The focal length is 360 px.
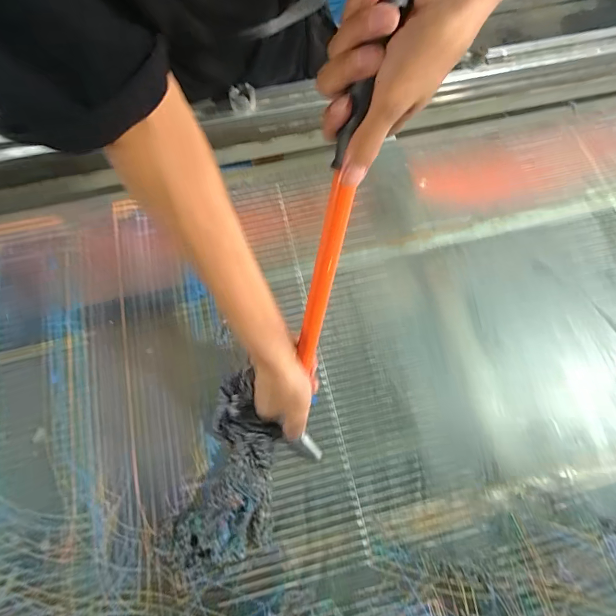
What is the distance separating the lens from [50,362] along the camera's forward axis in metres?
0.466

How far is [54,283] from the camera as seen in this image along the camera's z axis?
492 millimetres

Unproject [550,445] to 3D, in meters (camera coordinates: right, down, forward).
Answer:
(0.297, 0.165, 0.475)

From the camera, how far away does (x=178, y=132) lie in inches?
10.61

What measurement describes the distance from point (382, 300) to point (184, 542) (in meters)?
0.369

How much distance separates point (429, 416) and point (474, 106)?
1.756 ft

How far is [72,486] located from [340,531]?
0.314 meters

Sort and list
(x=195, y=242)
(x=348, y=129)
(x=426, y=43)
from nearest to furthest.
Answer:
(x=426, y=43) → (x=348, y=129) → (x=195, y=242)

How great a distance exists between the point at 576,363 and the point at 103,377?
0.616 metres

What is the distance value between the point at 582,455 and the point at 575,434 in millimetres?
24

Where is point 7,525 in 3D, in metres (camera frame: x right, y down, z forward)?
(-0.338, 0.240, 0.426)

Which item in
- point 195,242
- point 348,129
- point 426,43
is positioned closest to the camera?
point 426,43

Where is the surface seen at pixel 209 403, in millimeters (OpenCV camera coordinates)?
(-123, 115, 462)

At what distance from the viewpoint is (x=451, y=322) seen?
506 mm

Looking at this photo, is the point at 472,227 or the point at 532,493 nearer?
the point at 532,493

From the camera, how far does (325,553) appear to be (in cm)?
43.9

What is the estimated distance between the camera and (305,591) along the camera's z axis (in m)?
0.429

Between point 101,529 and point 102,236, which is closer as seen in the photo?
point 101,529

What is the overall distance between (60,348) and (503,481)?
0.575m

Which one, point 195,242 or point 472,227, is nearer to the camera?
point 195,242

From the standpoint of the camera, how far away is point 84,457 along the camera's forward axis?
0.447m

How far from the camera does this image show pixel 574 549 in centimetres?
45.6

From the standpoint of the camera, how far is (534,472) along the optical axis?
468 millimetres
